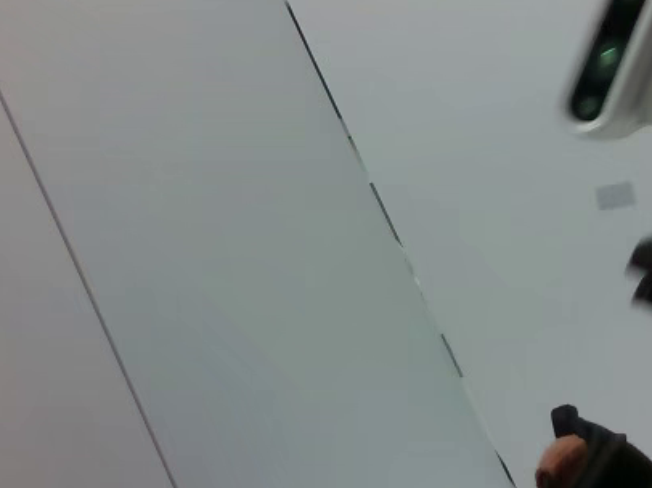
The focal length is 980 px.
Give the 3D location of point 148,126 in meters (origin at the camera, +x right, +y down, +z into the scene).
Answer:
(-0.136, -0.091, 0.748)

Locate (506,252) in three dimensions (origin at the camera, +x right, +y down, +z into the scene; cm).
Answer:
(17.6, 0.9, 96.0)

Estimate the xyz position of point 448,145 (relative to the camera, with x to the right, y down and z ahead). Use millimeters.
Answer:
(121, -97, 970)

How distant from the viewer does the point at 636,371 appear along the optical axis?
92.7 centimetres

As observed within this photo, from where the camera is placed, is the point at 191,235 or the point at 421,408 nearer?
the point at 191,235

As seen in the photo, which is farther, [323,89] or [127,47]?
[323,89]

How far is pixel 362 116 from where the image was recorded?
1.002 metres

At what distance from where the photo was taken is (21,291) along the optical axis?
0.577m

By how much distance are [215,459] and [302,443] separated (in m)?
0.101

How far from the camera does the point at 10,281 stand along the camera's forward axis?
1.880 ft

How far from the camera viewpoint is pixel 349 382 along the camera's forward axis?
817 mm

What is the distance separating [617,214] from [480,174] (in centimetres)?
13.2

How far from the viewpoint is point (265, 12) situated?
3.225 feet

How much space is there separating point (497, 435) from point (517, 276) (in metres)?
0.163

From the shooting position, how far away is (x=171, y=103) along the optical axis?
786 mm

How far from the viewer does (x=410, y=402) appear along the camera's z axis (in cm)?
88.5

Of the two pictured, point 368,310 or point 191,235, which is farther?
point 368,310

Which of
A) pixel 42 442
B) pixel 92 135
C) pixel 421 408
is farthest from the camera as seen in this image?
pixel 421 408

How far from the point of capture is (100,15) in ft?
2.492

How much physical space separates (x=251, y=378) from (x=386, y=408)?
176 millimetres

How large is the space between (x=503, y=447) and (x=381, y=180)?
0.295 metres

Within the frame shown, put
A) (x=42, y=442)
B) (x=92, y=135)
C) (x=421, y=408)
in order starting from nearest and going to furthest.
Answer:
1. (x=42, y=442)
2. (x=92, y=135)
3. (x=421, y=408)

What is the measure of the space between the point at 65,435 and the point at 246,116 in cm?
39.6
